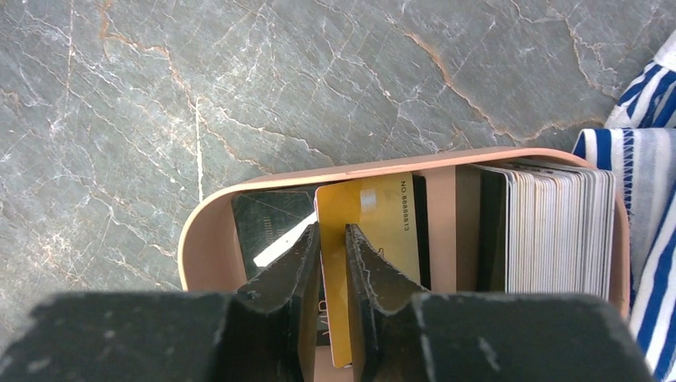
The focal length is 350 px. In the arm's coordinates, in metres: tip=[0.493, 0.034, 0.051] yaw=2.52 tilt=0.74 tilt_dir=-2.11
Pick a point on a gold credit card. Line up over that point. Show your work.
Gold credit card: pixel (369, 202)
Where the gripper would land: (338, 211)
Gap right in the picture ~ 0.016 m
Gap up in the picture ~ 0.012 m
Picture right, in the arm's axes = (cos(yaw), sin(yaw)) = (cos(2.52), sin(2.52)) = (-0.813, 0.582)
Picture up, in the arm's axes = (-sin(yaw), cos(yaw)) = (-0.582, -0.813)
Move = gap right * picture right + gap up * picture up = 0.016 * (-0.813, 0.582) + 0.012 * (-0.582, -0.813) = (-0.020, 0.000) m
Target = tip + move = (0.493, 0.034) + (-0.020, 0.000) = (0.473, 0.034) m
Distance to move = sqrt((-0.020)**2 + 0.000**2) = 0.02000 m
Lined up already (within 0.02 m)? 0.02000 >= 0.02, so no
